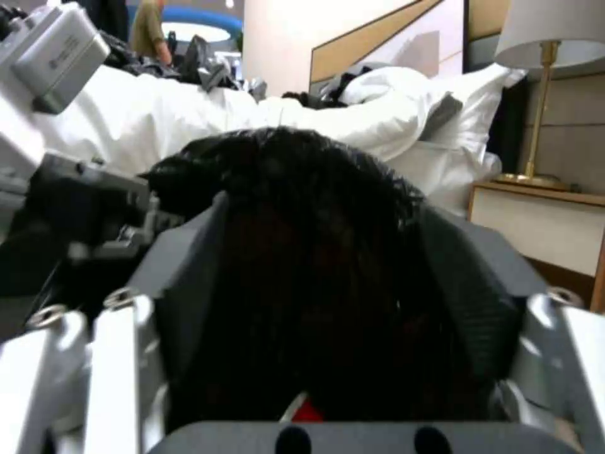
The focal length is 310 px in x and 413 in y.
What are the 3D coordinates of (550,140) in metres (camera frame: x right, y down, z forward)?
(0.899, -0.239, 1.109)

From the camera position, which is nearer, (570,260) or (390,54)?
(570,260)

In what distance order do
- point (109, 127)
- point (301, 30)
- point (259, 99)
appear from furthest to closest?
point (301, 30)
point (259, 99)
point (109, 127)

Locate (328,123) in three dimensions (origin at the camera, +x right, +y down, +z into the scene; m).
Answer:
(0.064, -0.208, 0.814)

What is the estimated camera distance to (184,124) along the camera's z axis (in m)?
0.63

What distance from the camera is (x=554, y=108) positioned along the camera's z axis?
3.591 feet

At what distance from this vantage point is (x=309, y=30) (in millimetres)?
2626

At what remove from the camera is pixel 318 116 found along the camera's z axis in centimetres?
81.7

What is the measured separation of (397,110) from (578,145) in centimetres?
67.4

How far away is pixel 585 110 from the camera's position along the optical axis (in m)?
1.02

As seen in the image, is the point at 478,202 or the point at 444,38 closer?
the point at 478,202

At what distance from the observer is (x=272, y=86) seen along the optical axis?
129.09 inches

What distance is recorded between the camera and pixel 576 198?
2.689 feet

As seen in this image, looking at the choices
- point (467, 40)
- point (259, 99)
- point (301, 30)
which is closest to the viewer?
point (259, 99)

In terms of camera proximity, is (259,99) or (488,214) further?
(488,214)

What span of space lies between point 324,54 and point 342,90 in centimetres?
137.8

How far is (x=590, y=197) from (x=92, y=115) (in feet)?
3.88

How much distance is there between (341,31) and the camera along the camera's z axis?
7.356 feet

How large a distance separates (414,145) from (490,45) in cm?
67.8

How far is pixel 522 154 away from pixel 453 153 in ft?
1.07

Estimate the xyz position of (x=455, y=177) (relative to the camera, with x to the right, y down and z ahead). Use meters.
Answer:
(0.528, -0.133, 1.071)

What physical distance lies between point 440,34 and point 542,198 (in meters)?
0.83

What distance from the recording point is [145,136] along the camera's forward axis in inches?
23.77
